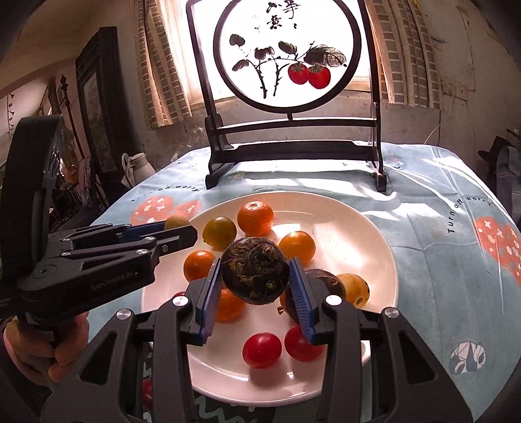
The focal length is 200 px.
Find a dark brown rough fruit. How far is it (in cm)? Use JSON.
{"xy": [254, 266], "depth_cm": 11.1}
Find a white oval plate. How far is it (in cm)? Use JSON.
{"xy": [350, 244], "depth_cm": 20.9}
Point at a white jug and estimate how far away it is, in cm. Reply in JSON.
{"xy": [138, 169], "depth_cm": 87.7}
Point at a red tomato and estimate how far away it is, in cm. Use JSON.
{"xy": [263, 348], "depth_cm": 11.7}
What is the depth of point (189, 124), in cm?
112.2
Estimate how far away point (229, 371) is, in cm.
12.3
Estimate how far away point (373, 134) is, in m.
0.315
